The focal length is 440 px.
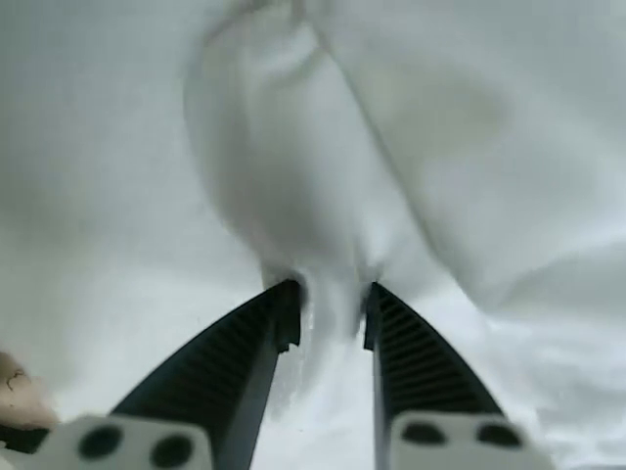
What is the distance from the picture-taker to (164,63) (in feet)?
0.32

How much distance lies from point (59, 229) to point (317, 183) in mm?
72

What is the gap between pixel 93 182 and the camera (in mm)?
113

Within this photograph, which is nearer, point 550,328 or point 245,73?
point 245,73

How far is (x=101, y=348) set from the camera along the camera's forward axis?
5.45 inches

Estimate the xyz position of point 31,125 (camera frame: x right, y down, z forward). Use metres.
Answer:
(-0.070, -0.026, 0.107)

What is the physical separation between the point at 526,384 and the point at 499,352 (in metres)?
0.02

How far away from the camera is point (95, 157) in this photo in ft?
0.36

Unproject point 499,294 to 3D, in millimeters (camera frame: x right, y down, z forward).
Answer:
(49, 16, 122)

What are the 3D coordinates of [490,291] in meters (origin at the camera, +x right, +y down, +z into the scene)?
(0.046, 0.015, 0.122)

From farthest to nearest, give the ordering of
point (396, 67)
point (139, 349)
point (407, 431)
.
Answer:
point (139, 349) → point (396, 67) → point (407, 431)

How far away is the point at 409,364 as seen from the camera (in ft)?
0.32

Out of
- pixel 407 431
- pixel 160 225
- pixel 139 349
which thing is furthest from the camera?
pixel 139 349

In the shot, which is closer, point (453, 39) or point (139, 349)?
point (453, 39)

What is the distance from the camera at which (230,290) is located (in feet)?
0.41

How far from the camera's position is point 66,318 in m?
0.13

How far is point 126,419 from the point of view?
7.6 cm

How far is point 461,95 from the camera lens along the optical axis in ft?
0.32

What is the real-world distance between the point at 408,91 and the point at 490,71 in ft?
0.06

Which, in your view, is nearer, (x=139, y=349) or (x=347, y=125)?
(x=347, y=125)

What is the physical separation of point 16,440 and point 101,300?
78 mm

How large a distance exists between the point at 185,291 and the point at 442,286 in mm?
73

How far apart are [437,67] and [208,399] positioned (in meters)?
0.08
